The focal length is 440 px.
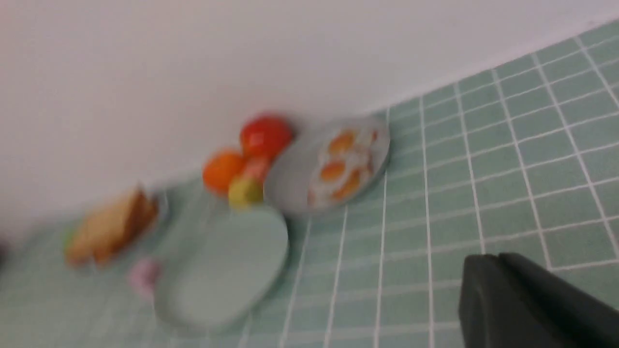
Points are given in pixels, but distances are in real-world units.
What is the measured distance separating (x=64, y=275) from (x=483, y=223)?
70.3 centimetres

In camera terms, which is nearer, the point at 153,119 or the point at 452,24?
the point at 452,24

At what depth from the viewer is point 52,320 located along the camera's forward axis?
0.669 m

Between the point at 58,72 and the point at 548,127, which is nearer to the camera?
the point at 548,127

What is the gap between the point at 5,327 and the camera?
73.3 cm

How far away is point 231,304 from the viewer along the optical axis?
0.490 m

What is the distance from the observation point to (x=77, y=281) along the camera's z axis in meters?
0.723

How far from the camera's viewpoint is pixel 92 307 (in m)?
0.638

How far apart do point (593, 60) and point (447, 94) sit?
165 millimetres

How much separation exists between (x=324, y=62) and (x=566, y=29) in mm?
298

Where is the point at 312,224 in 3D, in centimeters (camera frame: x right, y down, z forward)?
(-0.8, 5.2, 52.9)

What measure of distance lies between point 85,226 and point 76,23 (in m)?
0.327

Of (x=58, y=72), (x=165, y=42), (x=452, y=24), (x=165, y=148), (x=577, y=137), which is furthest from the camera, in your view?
(x=165, y=148)

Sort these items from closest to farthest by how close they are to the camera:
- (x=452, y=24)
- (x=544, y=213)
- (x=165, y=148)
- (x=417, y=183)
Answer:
(x=544, y=213) < (x=417, y=183) < (x=452, y=24) < (x=165, y=148)

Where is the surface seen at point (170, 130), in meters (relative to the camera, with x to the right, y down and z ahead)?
(-0.238, -0.083, 0.707)

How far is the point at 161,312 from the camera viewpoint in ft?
1.718

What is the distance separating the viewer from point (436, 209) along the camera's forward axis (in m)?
0.447

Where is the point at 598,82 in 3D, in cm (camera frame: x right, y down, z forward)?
(28.8, -10.2, 45.3)

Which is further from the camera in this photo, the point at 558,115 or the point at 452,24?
the point at 452,24

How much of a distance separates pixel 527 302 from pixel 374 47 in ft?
1.699

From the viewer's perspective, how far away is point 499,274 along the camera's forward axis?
9.7cm

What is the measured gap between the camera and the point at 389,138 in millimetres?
551

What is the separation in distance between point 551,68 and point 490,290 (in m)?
0.498
